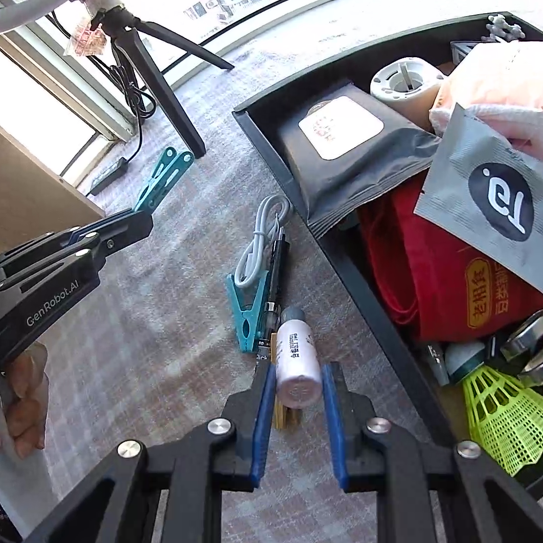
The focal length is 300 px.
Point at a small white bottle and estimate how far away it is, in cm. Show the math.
Location: (296, 361)
Opposite edges: (275, 359), (317, 357)
Span in the image = sqrt((317 - 275)^2 + (359 - 357)^2) = 42 px
True span: about 1.8 cm
Depth = focal length * true span / span in the image = 300 * 1.8 / 42 = 12.9 cm
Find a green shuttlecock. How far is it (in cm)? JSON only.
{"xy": [513, 424], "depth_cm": 9.9}
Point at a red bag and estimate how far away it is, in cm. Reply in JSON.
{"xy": [455, 278], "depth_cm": 11.7}
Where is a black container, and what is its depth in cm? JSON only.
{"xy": [376, 302], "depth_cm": 13.4}
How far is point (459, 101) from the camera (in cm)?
12.6
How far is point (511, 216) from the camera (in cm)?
9.7
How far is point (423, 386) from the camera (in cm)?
11.8
